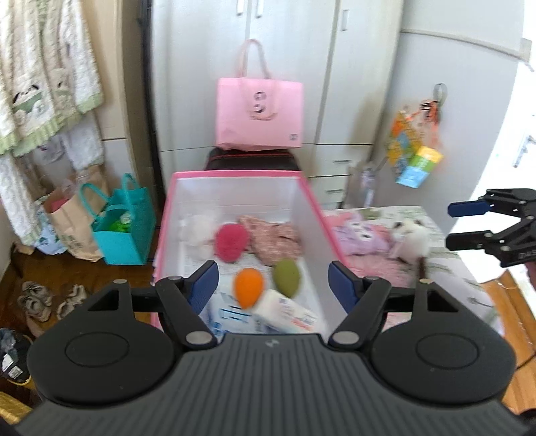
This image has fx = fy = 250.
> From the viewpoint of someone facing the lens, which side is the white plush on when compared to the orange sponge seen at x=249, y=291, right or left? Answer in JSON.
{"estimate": "left"}
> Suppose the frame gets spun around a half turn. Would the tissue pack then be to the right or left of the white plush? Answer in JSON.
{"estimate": "right"}
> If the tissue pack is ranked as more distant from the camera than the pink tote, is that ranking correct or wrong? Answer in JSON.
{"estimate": "wrong"}
